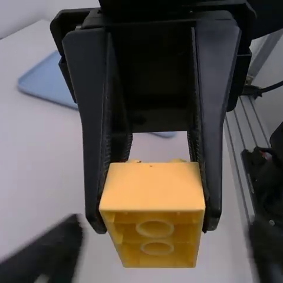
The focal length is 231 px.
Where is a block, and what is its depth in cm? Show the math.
Pixel: (155, 187)
Edge pixels: (100, 213), (204, 213)
Apparent size = 204 − 100 = 104 px
True size ≈ 3.0 cm
Distance = focal length × true size / apparent size = 231 × 3.0 / 104 = 6.7 cm
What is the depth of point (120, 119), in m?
0.12
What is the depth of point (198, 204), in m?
0.07
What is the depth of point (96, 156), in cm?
7.5
